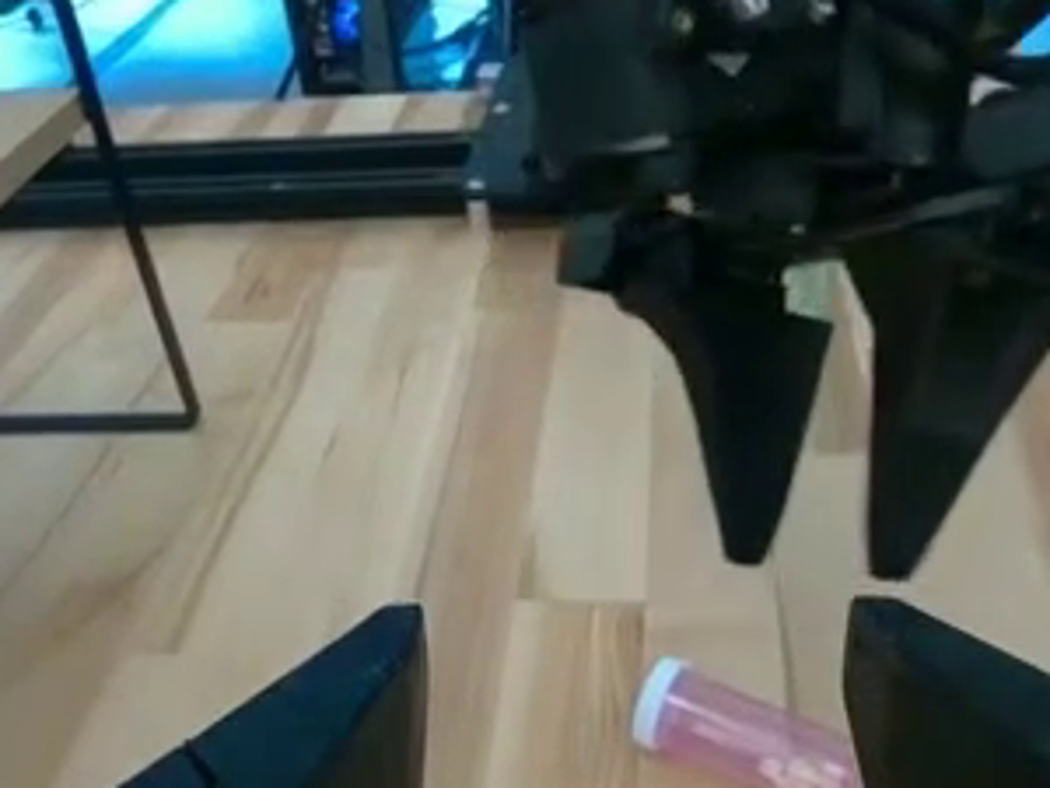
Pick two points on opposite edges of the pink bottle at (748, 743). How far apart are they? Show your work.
Actual size ~ 2.4 cm
Endpoints: (731, 780), (767, 704)
Apparent size = sqrt((767 - 731)**2 + (780 - 704)**2) = 84 px
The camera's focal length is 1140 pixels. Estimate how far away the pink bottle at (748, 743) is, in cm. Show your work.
Depth = focal length * actual size / apparent size = 1140 * 2.4 / 84 = 32.6 cm
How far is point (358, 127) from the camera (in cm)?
72.9
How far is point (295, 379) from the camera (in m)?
0.508
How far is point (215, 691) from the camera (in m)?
0.365
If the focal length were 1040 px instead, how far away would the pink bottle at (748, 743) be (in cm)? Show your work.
Depth = focal length * actual size / apparent size = 1040 * 2.4 / 84 = 29.7 cm
